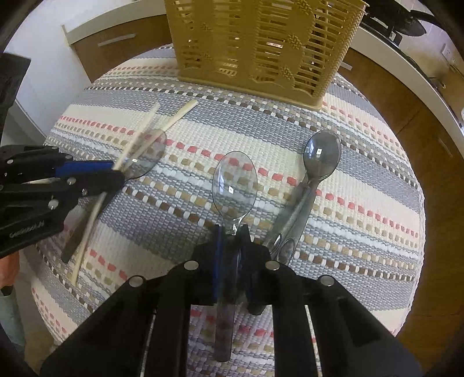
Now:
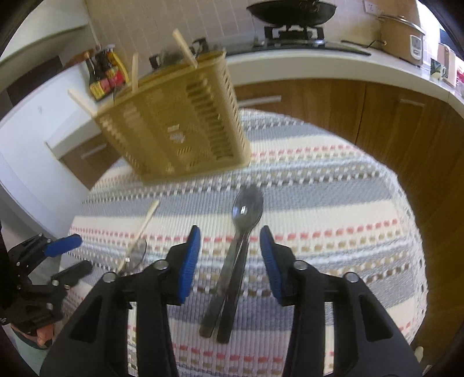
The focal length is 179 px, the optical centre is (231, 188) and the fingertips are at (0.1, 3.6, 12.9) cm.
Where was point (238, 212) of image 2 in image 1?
[313, 154]
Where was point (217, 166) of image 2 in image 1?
[287, 95]
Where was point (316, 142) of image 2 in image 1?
[379, 127]
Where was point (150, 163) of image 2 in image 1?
[207, 56]
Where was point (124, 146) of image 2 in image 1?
[189, 27]
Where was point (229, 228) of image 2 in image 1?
[292, 169]
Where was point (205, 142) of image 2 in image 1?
[296, 63]
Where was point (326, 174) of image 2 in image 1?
[385, 162]
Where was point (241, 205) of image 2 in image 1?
[317, 147]
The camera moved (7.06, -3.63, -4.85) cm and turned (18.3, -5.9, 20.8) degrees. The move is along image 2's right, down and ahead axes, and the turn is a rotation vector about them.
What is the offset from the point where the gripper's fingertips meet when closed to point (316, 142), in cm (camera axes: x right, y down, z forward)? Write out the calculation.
Match in image 1: (379, 127)
Lens distortion: too large to triangulate
Estimated depth ≈ 23.8 cm
Right of the camera ≈ 12.7 cm
Down from the camera ≈ -6.9 cm
From the fingertips = (right, down, depth) - fingertips = (12.7, -6.9, 23.8) - (0.1, 3.6, 12.9) = (12.6, -10.5, 10.9) cm
Between the fingers? no
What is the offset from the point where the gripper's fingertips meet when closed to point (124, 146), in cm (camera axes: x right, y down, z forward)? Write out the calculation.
Match in image 1: (189, 27)
Lens distortion: too large to triangulate
Estimated depth ≈ 21.2 cm
Right of the camera ≈ -14.8 cm
Down from the camera ≈ -5.9 cm
From the fingertips = (right, down, depth) - fingertips = (-14.8, -5.9, 21.2) - (0.1, 3.6, 12.9) = (-14.9, -9.5, 8.3) cm
Between the fingers? no
